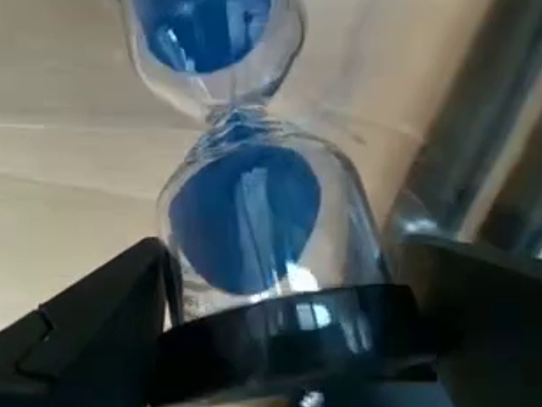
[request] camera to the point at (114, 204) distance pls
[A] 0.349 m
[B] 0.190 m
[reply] B
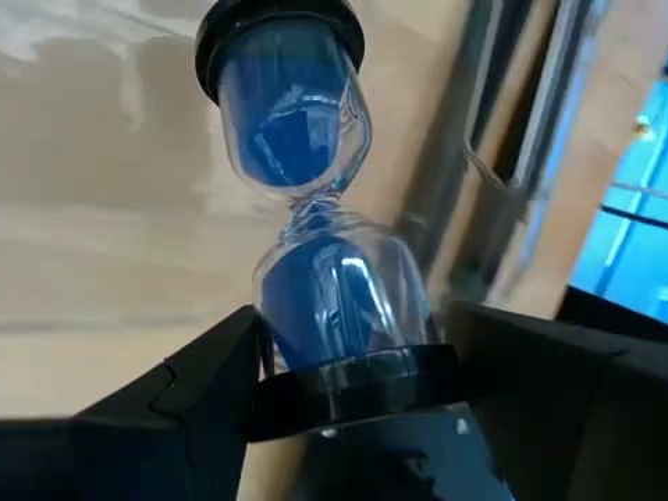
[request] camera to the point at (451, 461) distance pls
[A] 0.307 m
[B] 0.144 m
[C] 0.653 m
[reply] A
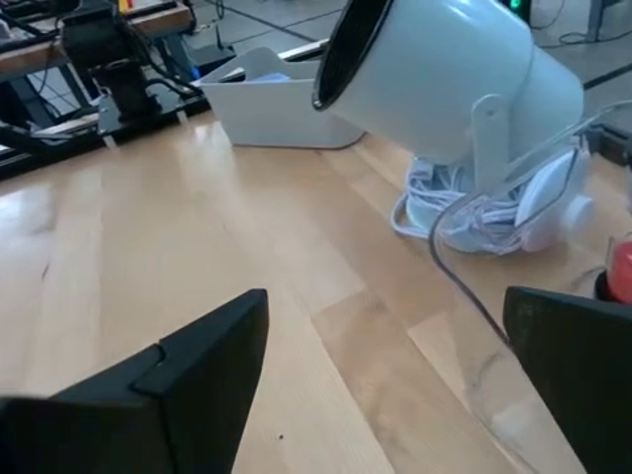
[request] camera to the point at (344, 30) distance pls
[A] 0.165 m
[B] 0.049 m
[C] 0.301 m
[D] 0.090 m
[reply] C
